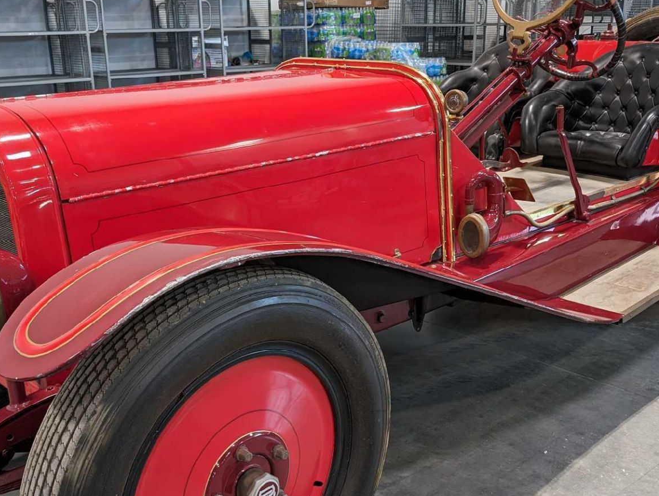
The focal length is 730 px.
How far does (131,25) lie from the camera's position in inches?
322

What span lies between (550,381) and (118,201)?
200 centimetres

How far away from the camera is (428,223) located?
2.54 m

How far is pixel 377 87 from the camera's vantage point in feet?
7.97

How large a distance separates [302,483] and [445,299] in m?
1.06

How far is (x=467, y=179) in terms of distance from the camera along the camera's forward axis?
103 inches

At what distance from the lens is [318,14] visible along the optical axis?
8652 mm

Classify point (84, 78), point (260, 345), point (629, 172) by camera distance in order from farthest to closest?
point (84, 78), point (629, 172), point (260, 345)

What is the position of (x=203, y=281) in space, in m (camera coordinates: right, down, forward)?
(-0.27, 0.07, 1.55)

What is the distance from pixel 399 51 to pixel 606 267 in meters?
5.77

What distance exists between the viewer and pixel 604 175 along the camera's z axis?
3931 millimetres

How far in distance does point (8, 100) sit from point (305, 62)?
1.19m

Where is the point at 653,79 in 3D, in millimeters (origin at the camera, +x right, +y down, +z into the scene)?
(1682, -875, 3858)

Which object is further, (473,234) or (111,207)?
(473,234)

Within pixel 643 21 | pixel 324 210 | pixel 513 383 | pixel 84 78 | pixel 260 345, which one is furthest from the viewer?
pixel 84 78

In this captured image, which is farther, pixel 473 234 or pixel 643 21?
pixel 643 21

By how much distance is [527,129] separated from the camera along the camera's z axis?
3.98 meters

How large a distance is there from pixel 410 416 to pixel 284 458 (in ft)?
3.88

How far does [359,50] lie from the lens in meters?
8.44

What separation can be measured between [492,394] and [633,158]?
4.76ft

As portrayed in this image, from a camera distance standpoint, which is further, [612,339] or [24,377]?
[612,339]

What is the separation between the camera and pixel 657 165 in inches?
152

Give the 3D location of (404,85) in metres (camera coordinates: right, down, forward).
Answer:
(0.25, -0.54, 2.48)
